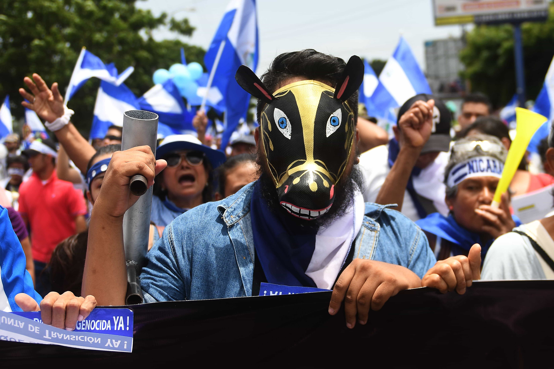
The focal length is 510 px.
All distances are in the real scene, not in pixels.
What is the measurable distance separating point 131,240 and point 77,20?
1866 centimetres

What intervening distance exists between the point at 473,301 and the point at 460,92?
64.0 meters

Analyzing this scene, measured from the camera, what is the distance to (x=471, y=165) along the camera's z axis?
114 inches

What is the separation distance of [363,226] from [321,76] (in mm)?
555

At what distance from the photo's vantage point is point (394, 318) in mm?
1529

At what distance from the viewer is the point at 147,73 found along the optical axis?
21.9 metres

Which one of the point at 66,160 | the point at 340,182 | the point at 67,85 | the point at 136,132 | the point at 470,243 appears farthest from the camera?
the point at 67,85

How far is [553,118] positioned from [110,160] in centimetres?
305

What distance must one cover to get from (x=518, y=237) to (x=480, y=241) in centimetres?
83

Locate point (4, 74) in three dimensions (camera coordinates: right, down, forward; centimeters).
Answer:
(-973, -395, 1819)

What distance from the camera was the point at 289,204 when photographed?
61.7 inches

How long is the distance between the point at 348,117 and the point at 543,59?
3775 cm

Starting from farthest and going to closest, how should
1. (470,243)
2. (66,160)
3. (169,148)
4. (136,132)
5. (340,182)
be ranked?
1. (66,160)
2. (169,148)
3. (470,243)
4. (340,182)
5. (136,132)

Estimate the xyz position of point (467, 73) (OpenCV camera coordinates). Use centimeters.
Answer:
(1456, -854, 3894)

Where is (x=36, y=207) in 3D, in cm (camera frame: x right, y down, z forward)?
(-242, 23, 514)

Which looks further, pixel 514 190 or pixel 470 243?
pixel 514 190

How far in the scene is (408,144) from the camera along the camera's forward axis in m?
2.69

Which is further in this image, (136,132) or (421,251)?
(421,251)

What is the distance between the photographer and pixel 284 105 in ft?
5.59

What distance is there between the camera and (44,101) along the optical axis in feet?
10.9

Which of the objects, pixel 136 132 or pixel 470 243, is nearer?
pixel 136 132

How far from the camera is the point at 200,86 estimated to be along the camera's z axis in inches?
272

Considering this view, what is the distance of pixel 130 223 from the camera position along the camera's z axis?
1.60 meters
